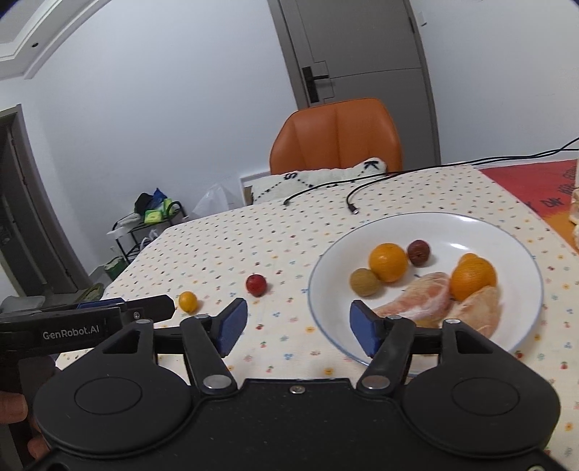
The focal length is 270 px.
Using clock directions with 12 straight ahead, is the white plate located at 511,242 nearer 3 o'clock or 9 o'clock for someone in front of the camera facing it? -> 9 o'clock
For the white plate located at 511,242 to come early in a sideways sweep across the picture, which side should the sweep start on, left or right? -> right
